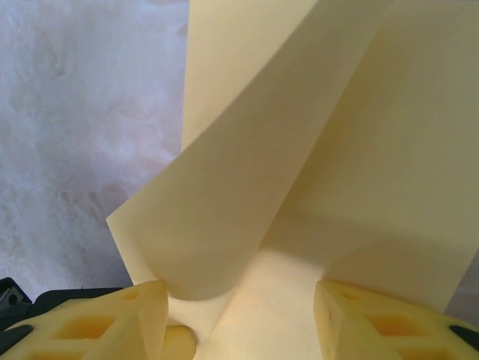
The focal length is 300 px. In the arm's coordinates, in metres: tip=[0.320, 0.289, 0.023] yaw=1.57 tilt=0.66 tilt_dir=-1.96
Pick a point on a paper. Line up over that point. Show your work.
Paper: pixel (371, 214)
Spot straight below the gripper: (265, 274)
Gap right in the image ≈ 0.033 m
Gap up in the image ≈ 0.029 m
Image right, in the arm's axes = (cos(yaw), sin(yaw)) = (cos(1.57), sin(1.57)) = (0.001, 1.000)
Image up, in the arm's axes = (-sin(yaw), cos(yaw)) = (-1.000, 0.001)
Move = gap right · image right + gap up · image up = 0.033 · (0.001, 1.000) + 0.029 · (-1.000, 0.001) = (-0.029, 0.033) m
Target = tip + move = (0.320, 0.289) + (-0.029, 0.033) = (0.291, 0.322) m
Distance to move = √((-0.029)² + 0.033²) = 0.044 m
Lined up to begin with (within 0.02 m)? 0.044 ≥ 0.02, so no
